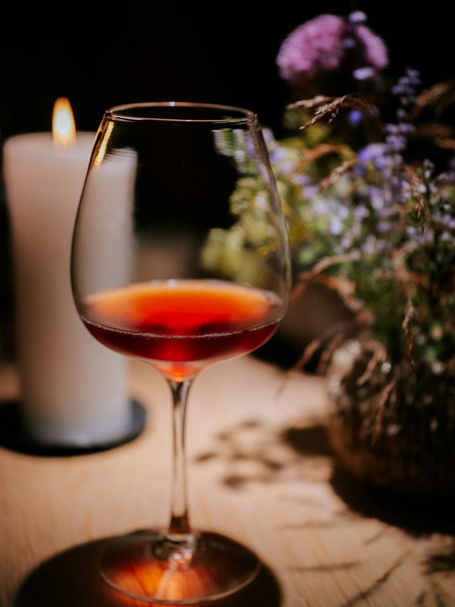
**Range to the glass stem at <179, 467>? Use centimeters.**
That's 51.5 cm.

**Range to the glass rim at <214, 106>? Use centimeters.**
That's 50.1 cm.

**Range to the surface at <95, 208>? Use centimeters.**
That's 49.4 cm.

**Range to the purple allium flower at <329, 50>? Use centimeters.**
That's 55.1 cm.

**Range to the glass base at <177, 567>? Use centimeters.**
That's 50.5 cm.

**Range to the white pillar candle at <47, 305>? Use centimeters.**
That's 59.9 cm.

